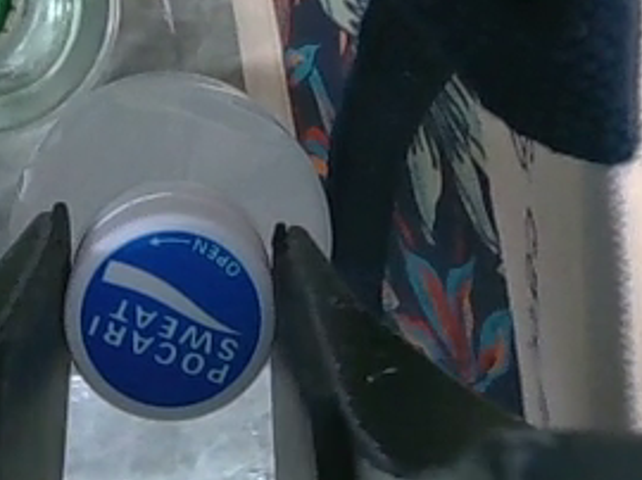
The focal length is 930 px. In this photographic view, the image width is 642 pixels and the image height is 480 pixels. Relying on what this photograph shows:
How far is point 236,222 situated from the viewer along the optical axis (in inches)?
4.73

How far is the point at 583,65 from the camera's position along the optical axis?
7.9 cm

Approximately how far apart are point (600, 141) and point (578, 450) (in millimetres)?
52

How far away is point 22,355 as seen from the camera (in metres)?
0.090

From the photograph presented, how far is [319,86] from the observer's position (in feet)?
0.858

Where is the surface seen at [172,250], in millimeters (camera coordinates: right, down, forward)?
(-20, 1, 122)

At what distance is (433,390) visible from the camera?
0.086m

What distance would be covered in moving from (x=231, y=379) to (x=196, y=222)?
0.114 ft

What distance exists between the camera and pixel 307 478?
34 mm

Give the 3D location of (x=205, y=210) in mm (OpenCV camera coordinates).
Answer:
(-15, -4, 118)

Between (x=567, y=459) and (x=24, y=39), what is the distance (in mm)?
156

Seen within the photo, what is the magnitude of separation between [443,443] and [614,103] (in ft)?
0.175

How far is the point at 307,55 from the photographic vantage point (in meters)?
0.264

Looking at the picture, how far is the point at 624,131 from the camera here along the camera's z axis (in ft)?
0.270

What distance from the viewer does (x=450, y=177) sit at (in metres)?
0.210

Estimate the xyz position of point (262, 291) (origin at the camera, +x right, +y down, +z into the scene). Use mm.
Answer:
(-7, 6, 117)

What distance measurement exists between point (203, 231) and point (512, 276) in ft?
0.290
